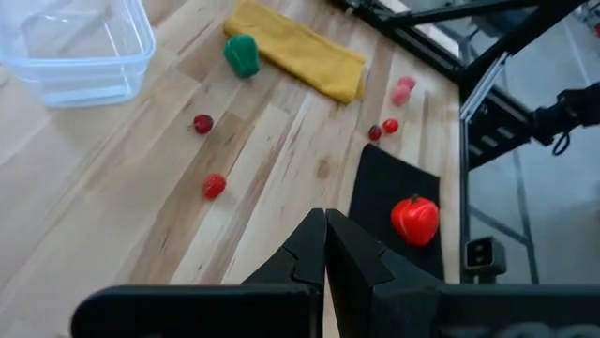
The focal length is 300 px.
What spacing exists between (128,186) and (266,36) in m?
0.311

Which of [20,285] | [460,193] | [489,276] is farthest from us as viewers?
[460,193]

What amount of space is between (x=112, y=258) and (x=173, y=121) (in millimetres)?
163

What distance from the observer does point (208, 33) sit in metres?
0.441

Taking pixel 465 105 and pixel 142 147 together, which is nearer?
pixel 142 147

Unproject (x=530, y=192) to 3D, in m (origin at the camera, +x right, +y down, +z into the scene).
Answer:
(1.743, 0.161, 2.295)

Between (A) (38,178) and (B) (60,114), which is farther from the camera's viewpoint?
(B) (60,114)

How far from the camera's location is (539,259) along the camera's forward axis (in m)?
1.987

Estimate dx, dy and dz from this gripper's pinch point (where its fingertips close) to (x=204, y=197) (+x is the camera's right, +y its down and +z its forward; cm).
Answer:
(-11.7, 0.9, 22.5)

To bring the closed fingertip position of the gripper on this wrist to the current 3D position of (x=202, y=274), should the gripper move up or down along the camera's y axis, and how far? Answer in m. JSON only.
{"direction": "down", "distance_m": 0.083}

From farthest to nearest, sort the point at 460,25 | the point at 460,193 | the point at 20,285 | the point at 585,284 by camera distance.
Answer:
the point at 460,25 → the point at 585,284 → the point at 460,193 → the point at 20,285

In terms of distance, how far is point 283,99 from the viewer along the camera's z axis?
447mm

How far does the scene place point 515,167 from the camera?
2360mm

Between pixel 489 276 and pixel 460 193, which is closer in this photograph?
pixel 489 276

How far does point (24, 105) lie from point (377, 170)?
1.379 ft

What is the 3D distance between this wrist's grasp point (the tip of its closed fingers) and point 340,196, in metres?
0.309

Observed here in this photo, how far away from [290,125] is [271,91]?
6.0cm

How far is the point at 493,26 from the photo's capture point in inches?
89.58

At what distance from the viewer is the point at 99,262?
26.9 cm

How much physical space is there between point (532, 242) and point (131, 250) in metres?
2.497

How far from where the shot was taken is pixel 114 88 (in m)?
0.309

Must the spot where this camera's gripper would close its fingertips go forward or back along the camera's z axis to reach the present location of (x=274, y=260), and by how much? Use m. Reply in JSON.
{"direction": "back", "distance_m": 0.043}

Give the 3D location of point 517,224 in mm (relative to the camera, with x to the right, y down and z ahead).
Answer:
(1463, 360, 2045)

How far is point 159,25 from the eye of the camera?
40.8 cm

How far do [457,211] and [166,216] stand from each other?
0.442 m

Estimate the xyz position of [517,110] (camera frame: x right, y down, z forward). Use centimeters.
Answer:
(52.6, -14.9, 73.2)

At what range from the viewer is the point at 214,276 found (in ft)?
0.999
